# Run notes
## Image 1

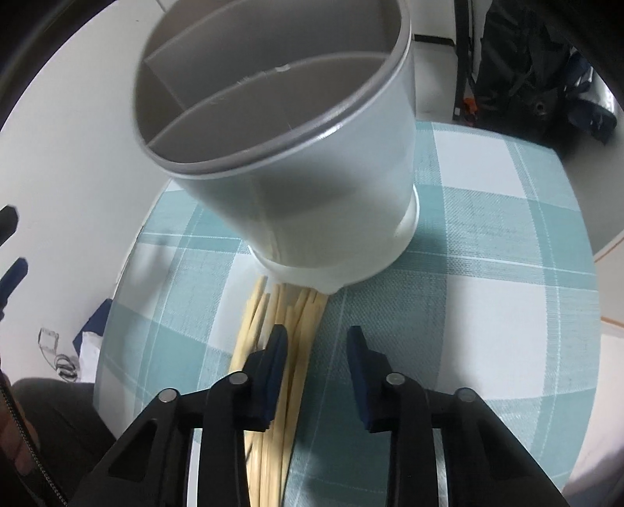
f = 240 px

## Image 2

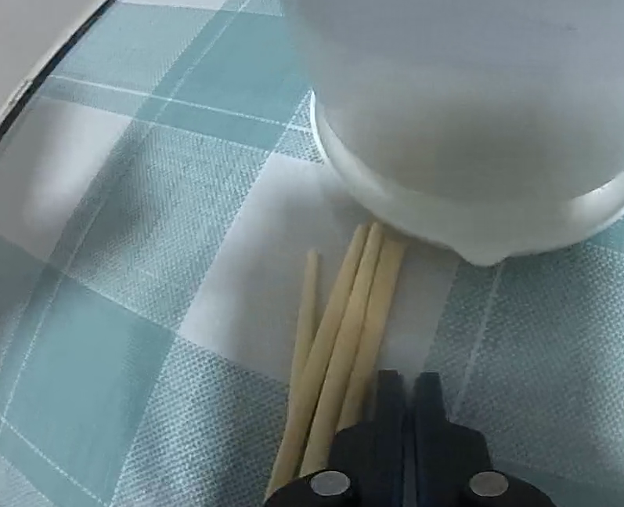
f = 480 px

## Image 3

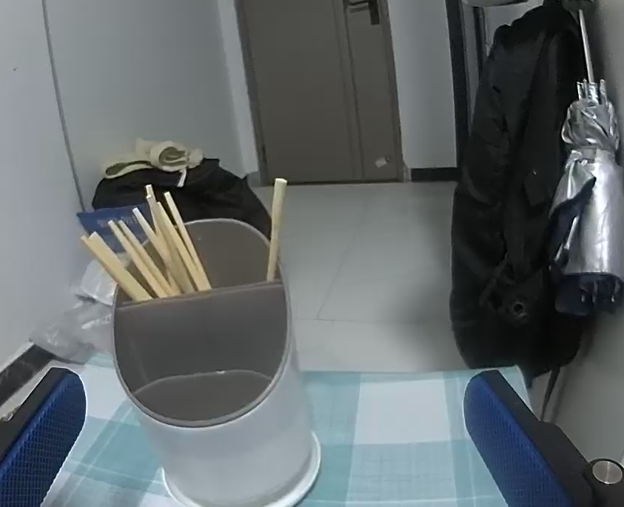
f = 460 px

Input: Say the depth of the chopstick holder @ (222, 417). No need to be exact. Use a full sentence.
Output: The camera is separated from the chopstick holder @ (222, 417) by 0.24 m.
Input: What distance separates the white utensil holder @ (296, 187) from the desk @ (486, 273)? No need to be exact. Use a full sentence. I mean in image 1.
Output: Measured point to point, the white utensil holder @ (296, 187) and the desk @ (486, 273) are 0.12 m apart.
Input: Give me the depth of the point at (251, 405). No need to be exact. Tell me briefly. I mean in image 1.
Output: The point at (251, 405) sits 0.07 m from the camera.
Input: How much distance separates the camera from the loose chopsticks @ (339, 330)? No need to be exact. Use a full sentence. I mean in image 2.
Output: The distance between the camera and the loose chopsticks @ (339, 330) comes out to 0.13 m.
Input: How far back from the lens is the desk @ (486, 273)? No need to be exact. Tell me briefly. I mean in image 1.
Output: The desk @ (486, 273) lies at roughly 0.11 m from the camera.
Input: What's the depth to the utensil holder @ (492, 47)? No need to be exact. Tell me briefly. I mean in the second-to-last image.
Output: The utensil holder @ (492, 47) is at a depth of 0.06 m.
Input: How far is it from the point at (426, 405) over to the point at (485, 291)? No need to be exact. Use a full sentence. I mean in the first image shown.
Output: The point at (485, 291) lies at a distance from the point at (426, 405) of about 0.08 m.
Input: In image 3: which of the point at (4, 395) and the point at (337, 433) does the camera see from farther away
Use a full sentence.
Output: In terms of distance to the camera, between the point at (4, 395) and the point at (337, 433) the larger belongs to the point at (4, 395).
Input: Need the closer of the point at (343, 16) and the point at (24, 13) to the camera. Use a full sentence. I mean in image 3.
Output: Out of the point at (343, 16) and the point at (24, 13), closest to the camera is the point at (24, 13).
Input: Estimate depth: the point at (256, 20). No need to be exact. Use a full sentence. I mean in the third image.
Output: From where the picture was taken, the point at (256, 20) is about 2.36 m away.
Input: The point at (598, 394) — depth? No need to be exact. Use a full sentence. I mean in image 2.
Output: Seen from the camera, the point at (598, 394) lies at a depth of 0.11 m.
